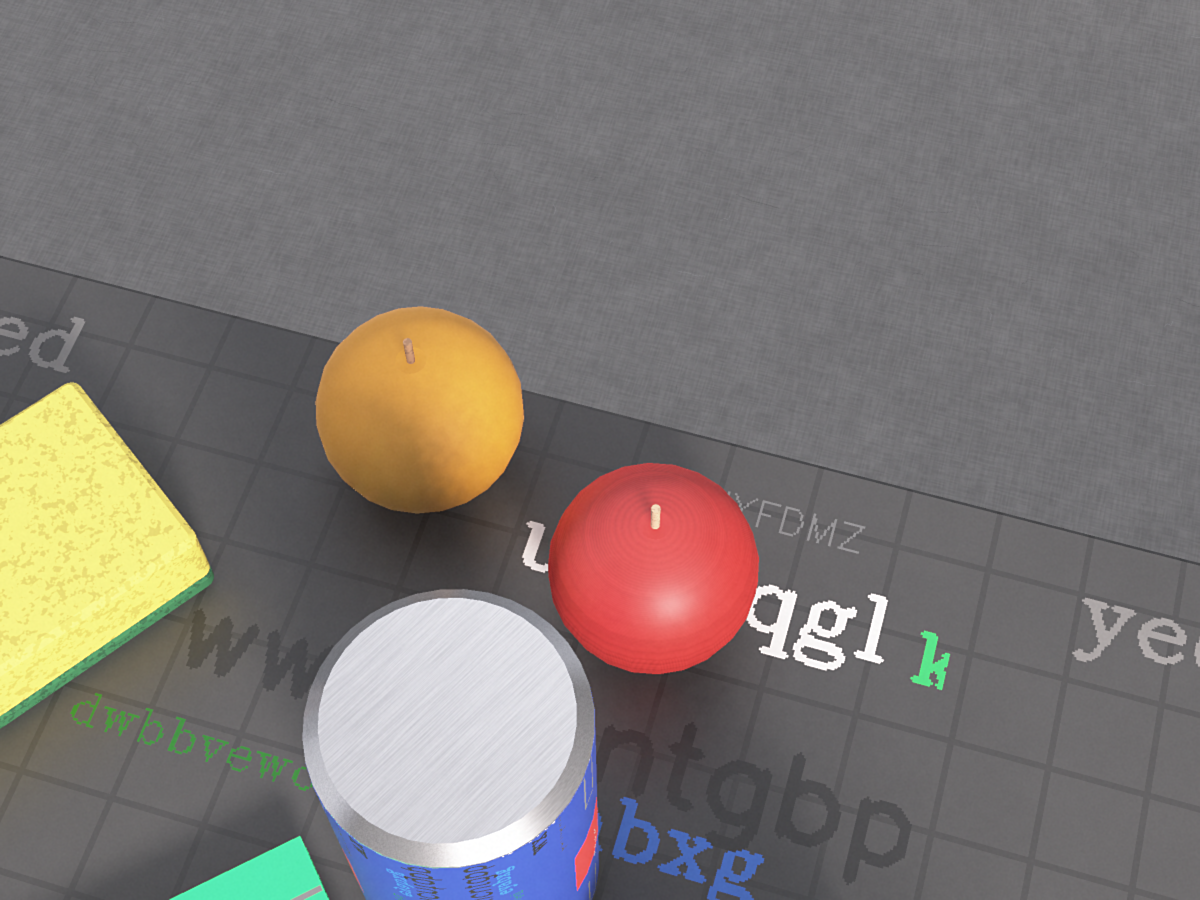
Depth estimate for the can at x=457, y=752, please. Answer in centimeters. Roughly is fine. 40 centimetres
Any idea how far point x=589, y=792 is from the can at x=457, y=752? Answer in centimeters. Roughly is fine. 4 centimetres
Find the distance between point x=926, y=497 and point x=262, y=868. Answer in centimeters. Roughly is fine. 23 centimetres
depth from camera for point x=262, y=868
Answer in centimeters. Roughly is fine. 50 centimetres
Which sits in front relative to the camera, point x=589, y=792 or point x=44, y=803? point x=589, y=792
